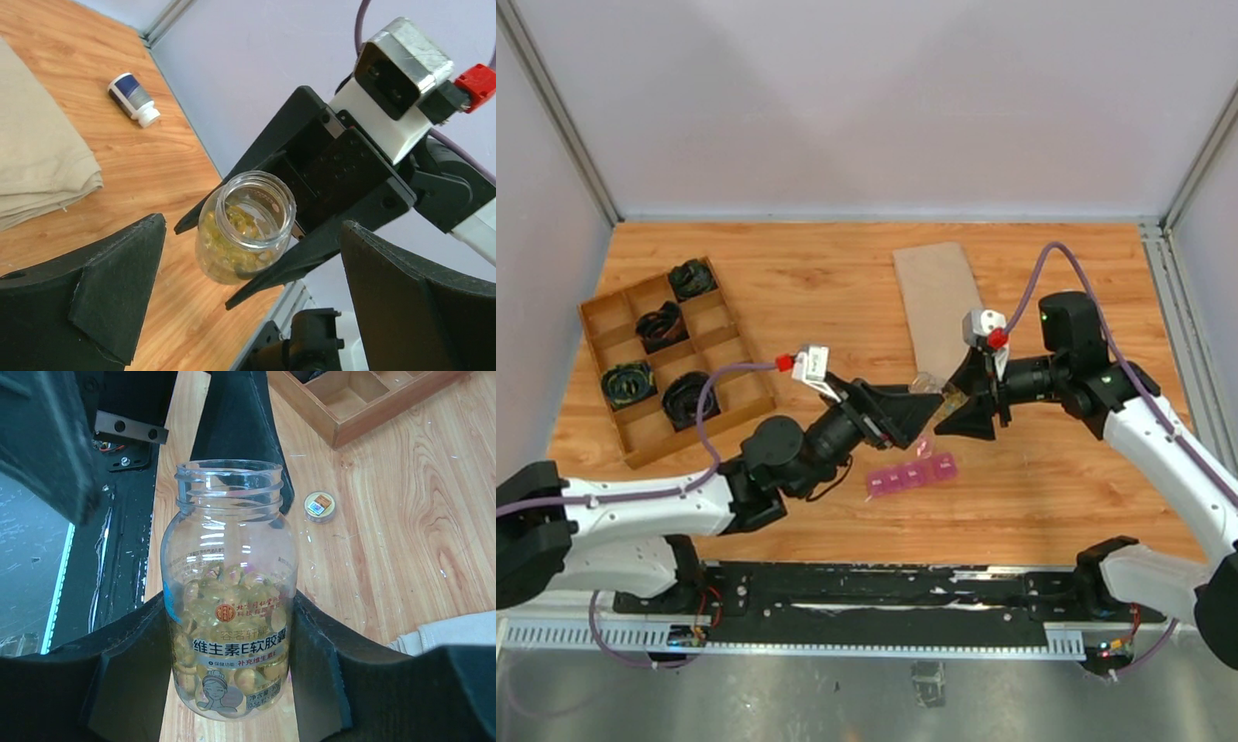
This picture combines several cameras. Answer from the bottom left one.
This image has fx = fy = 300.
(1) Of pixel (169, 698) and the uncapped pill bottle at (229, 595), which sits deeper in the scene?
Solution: Pixel (169, 698)
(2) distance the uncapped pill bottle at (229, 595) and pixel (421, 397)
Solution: 479 mm
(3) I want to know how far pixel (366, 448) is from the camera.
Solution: 414 mm
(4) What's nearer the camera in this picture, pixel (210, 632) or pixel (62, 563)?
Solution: Pixel (210, 632)
